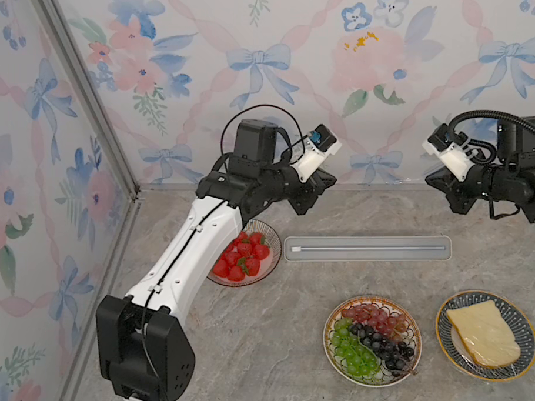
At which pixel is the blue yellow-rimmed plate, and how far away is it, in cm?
(484, 333), 91.7 cm
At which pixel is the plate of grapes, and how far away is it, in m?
(368, 341), 0.896 m
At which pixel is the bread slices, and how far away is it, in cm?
(491, 340), 90.3 cm
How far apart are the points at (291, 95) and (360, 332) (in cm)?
57.6
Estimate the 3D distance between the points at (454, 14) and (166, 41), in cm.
61.2
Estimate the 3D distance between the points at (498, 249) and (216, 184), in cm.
78.5
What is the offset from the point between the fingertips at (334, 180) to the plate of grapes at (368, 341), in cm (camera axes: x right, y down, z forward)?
7.4, 32.0, 7.4
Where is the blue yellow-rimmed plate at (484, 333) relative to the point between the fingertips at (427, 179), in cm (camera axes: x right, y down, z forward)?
14.1, 31.0, 9.2
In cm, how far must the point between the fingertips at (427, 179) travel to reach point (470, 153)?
13.4
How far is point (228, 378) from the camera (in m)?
0.895
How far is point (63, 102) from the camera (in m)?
0.953
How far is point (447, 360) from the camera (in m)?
0.896
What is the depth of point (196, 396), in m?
0.873
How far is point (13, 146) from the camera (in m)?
0.780
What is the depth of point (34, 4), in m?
0.846
